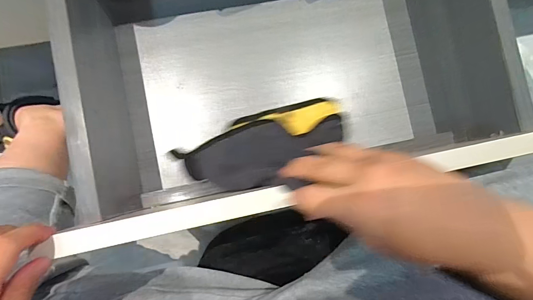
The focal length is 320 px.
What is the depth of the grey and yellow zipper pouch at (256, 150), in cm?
33.4
